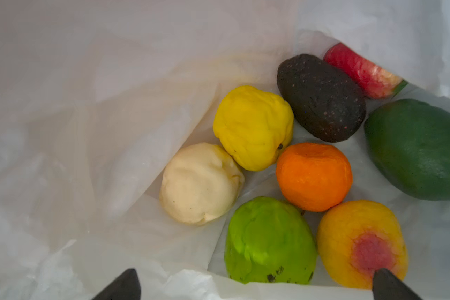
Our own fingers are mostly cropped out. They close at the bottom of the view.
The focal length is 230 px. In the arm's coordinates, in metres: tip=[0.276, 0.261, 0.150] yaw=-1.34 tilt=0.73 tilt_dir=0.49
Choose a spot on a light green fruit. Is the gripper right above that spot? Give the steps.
Light green fruit: pixel (271, 246)
Going straight down, the gripper lands at: (282, 250)
Gap right in the image ≈ -0.008 m
Gap up in the image ≈ 0.003 m
Image right, in the arm's axes = (cos(yaw), sin(yaw)) = (cos(-1.34), sin(-1.34)) = (0.229, -0.973)
Image up, in the arm's axes = (-sin(yaw), cos(yaw)) = (0.973, 0.229)
Move = gap right · image right + gap up · image up = -0.008 · (0.229, -0.973) + 0.003 · (0.973, 0.229) = (0.001, 0.008) m
Target = tip + move = (0.276, 0.261) + (0.001, 0.008) = (0.277, 0.269) m
Distance to move = √(0.001² + 0.008²) = 0.008 m
Lined up (within 0.02 m)? 0.008 < 0.02, so yes
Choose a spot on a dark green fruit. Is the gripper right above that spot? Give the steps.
Dark green fruit: pixel (427, 150)
Going straight down, the gripper lands at: (282, 250)
Gap right in the image ≈ 0.105 m
Gap up in the image ≈ 0.066 m
Image right, in the arm's axes = (cos(yaw), sin(yaw)) = (cos(-1.34), sin(-1.34)) = (0.229, -0.973)
Image up, in the arm's axes = (-sin(yaw), cos(yaw)) = (0.973, 0.229)
Move = gap right · image right + gap up · image up = 0.105 · (0.229, -0.973) + 0.066 · (0.973, 0.229) = (0.088, -0.087) m
Target = tip + move = (0.276, 0.261) + (0.088, -0.087) = (0.364, 0.174) m
Distance to move = √(0.088² + (-0.087)²) = 0.124 m
Lined up (within 0.02 m)? 0.124 ≥ 0.02, so no
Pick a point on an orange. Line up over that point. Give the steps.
Orange: pixel (313, 171)
Going straight down, the gripper lands at: (282, 250)
Gap right in the image ≈ 0.024 m
Gap up in the image ≈ 0.055 m
Image right, in the arm's axes = (cos(yaw), sin(yaw)) = (cos(-1.34), sin(-1.34)) = (0.229, -0.973)
Image up, in the arm's axes = (-sin(yaw), cos(yaw)) = (0.973, 0.229)
Move = gap right · image right + gap up · image up = 0.024 · (0.229, -0.973) + 0.055 · (0.973, 0.229) = (0.059, -0.011) m
Target = tip + move = (0.276, 0.261) + (0.059, -0.011) = (0.335, 0.250) m
Distance to move = √(0.059² + (-0.011)²) = 0.060 m
Lined up before moving (within 0.02 m)? 0.060 ≥ 0.02, so no
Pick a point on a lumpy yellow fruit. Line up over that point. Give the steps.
Lumpy yellow fruit: pixel (253, 126)
Going straight down, the gripper lands at: (282, 250)
Gap right in the image ≈ -0.021 m
Gap up in the image ≈ 0.088 m
Image right, in the arm's axes = (cos(yaw), sin(yaw)) = (cos(-1.34), sin(-1.34)) = (0.229, -0.973)
Image up, in the arm's axes = (-sin(yaw), cos(yaw)) = (0.973, 0.229)
Move = gap right · image right + gap up · image up = -0.021 · (0.229, -0.973) + 0.088 · (0.973, 0.229) = (0.081, 0.041) m
Target = tip + move = (0.276, 0.261) + (0.081, 0.041) = (0.357, 0.302) m
Distance to move = √(0.081² + 0.041²) = 0.091 m
Lined up before moving (within 0.02 m)? 0.091 ≥ 0.02, so no
